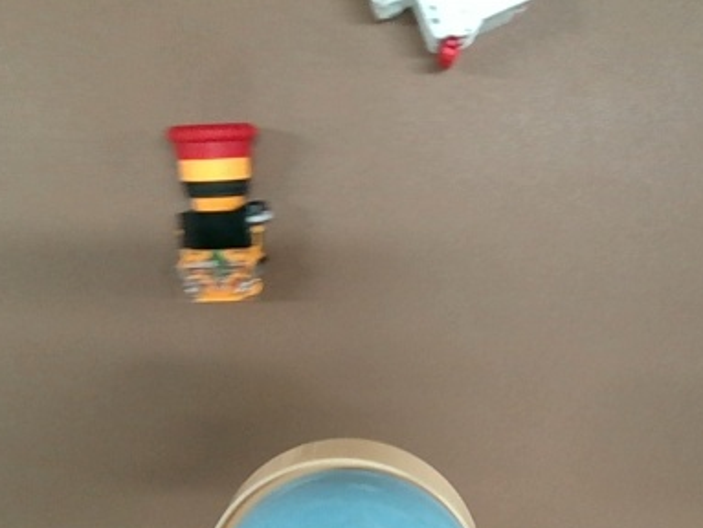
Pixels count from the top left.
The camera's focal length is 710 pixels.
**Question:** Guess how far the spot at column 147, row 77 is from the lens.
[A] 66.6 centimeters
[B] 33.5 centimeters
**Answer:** B

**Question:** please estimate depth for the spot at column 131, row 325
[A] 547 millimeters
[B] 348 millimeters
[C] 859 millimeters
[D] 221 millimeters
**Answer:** B

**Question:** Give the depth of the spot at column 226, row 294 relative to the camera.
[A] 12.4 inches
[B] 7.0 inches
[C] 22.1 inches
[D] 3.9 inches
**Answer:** A

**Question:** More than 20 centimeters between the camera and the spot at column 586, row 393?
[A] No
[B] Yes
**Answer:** B

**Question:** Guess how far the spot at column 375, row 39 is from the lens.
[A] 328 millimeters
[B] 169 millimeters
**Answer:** A

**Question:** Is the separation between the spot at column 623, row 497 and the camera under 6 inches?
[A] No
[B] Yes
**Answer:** A

